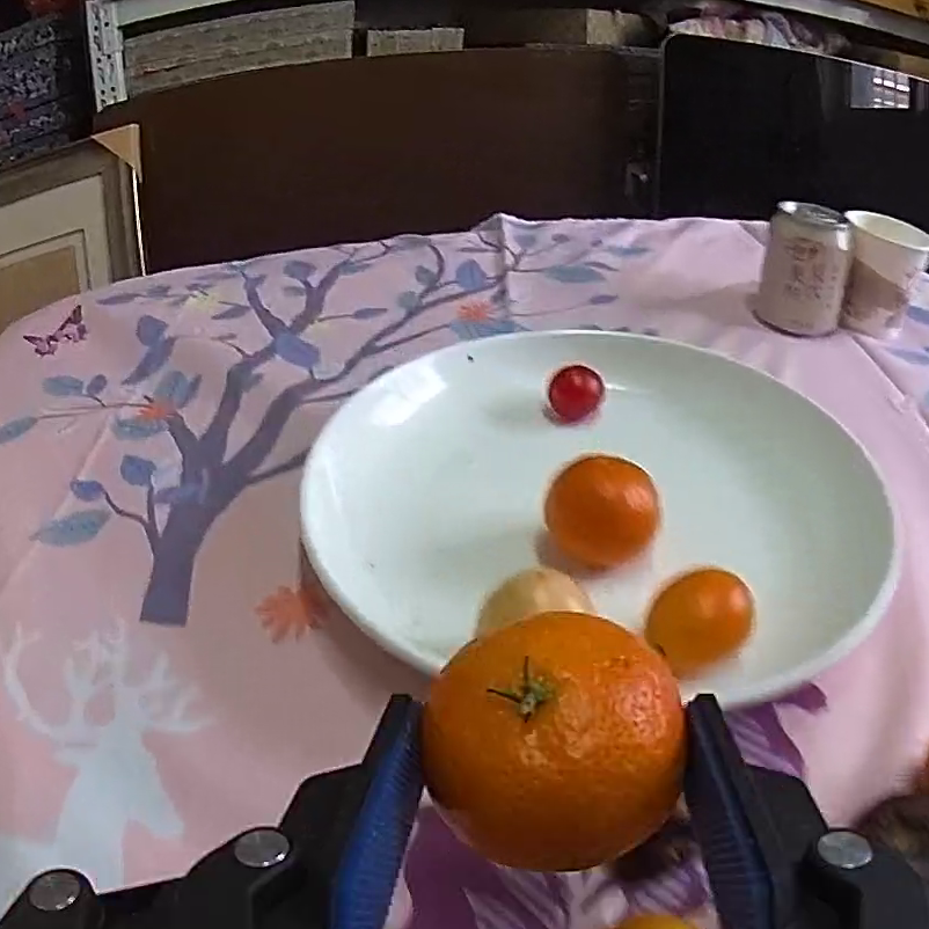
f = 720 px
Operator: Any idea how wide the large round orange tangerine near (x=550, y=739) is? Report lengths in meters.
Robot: ~0.041 metres
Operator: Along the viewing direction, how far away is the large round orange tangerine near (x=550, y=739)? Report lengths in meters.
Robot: ~0.101 metres
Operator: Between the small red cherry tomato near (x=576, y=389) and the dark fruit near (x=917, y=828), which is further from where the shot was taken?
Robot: the small red cherry tomato
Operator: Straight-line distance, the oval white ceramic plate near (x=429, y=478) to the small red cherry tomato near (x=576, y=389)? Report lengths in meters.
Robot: ~0.092 metres
